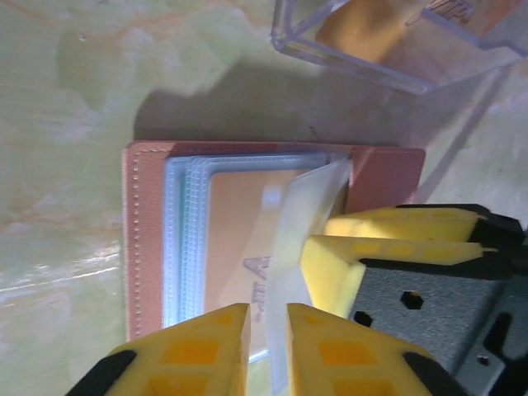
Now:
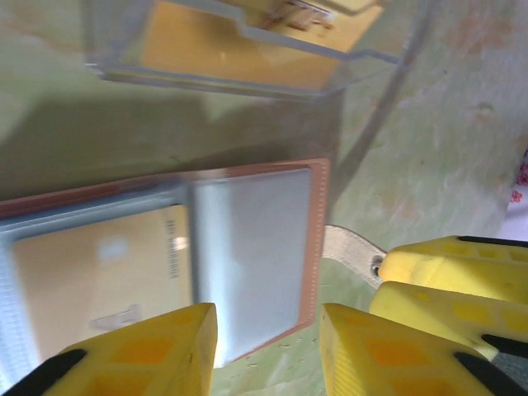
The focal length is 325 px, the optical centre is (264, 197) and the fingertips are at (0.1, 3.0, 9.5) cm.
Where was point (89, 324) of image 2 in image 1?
[242, 262]
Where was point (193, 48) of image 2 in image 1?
[354, 29]
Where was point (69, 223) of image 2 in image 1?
[249, 167]
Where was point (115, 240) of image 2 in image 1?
[275, 189]
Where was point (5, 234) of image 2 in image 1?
[209, 165]
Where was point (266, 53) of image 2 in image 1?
[418, 37]
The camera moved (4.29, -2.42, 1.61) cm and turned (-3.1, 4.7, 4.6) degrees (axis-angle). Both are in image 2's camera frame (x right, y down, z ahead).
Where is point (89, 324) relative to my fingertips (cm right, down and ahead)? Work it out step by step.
Same point in image 1: (242, 262)
Lens distortion: small
Corrected for the turn = (242, 262) rotated by (3.1, -4.7, -4.6) degrees = (220, 247)
Parallax in x = 220 - 89 = 131 px
Pixels from centre = 220 - 264 = -44 px
Depth = (focal length * move right - pixels from centre * move ahead) / parallax = (325 * 4.29 - (-44) * 1.61) / 131 = (1394.25 - (-70.84)) / 131 = 1465.09 / 131 = 11.2 cm
Right of the camera = (x - centre x) * depth / focal length = (89 - 264) * 11.2 / 325 = -6.0 cm
Down from the camera = (y - centre y) * depth / focal length = (324 - 197) * 11.2 / 325 = 4.4 cm
From the fingertips = (right, down, depth) - fingertips = (-6.0, 4.4, 11.2) - (0.1, 3.0, 9.5) = (-6.1, 1.4, 1.7) cm
Between the fingers? no
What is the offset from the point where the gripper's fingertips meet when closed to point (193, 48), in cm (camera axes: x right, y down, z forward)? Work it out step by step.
Same point in image 1: (354, 29)
Lens distortion: small
Corrected for the turn = (354, 29) rotated by (3.1, -4.7, -4.6) degrees = (314, 4)
Parallax in x = 314 - 193 = 121 px
Pixels from centre = 314 - 264 = 50 px
Depth = (focal length * move right - pixels from centre * move ahead) / parallax = (325 * 4.29 - 50 * 1.61) / 121 = (1394.25 - 80.5) / 121 = 1313.75 / 121 = 10.9 cm
Right of the camera = (x - centre x) * depth / focal length = (193 - 264) * 10.9 / 325 = -2.4 cm
Down from the camera = (y - centre y) * depth / focal length = (48 - 197) * 10.9 / 325 = -5.0 cm
From the fingertips = (right, down, depth) - fingertips = (-2.4, -5.0, 10.9) - (0.1, 3.0, 9.5) = (-2.5, -8.0, 1.4) cm
Between the fingers? no
